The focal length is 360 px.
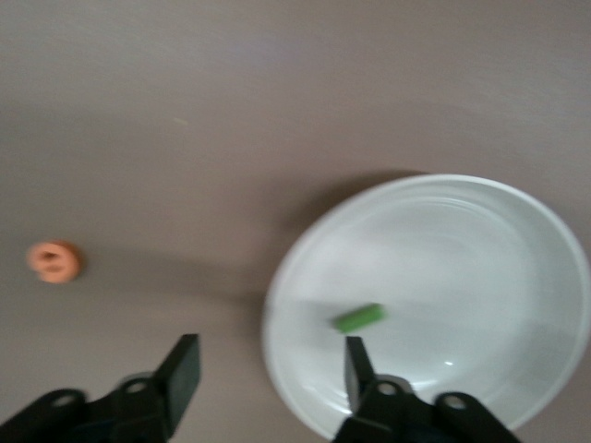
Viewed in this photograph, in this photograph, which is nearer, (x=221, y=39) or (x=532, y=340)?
(x=221, y=39)

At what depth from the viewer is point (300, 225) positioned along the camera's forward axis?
0.22m

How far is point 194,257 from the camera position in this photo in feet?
0.74

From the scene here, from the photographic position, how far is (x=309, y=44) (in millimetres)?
193

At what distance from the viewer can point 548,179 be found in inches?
8.50

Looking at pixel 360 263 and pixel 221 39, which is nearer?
pixel 221 39

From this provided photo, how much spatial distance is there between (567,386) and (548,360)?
0.05 meters

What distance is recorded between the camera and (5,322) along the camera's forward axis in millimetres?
237

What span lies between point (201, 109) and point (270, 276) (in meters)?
0.11

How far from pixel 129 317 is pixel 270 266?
102 millimetres

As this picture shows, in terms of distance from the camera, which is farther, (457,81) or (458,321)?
(458,321)

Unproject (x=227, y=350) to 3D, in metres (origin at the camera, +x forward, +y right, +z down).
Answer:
(0.246, -0.048, 0.088)

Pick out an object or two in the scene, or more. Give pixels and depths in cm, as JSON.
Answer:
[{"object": "beige plate", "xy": [480, 268], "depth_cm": 22.5}]

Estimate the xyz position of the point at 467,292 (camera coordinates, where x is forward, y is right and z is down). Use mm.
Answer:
(230, 110, 45)

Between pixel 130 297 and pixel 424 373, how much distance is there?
207 mm

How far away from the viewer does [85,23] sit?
0.19 meters

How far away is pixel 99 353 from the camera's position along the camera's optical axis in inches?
9.67

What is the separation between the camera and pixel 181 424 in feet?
0.86
